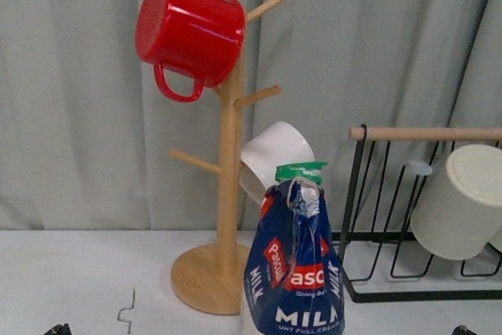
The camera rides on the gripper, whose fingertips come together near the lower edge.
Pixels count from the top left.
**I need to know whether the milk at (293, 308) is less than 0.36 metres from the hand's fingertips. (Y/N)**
Y

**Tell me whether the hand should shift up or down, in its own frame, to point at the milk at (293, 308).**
down

